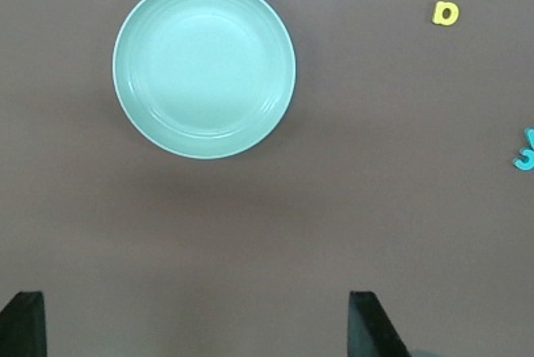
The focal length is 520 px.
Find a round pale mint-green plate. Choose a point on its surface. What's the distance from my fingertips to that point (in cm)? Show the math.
Where the fingertips would meet: at (198, 302), depth ≈ 16.4 cm
Round pale mint-green plate: at (204, 52), depth ≈ 56.7 cm
Forward = object depth − fingertip depth = 56.7 − 16.4 = 40.3 cm
Right of the fingertips ≈ -1.8 cm
Down from the fingertips ≈ -12.4 cm
Total distance = √(forward² + right² + down²) = √(40.3² + (-1.8)² + (-12.4)²) = 42.2 cm
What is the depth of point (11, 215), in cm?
62.8
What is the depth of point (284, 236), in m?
0.622
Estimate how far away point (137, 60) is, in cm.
56.7
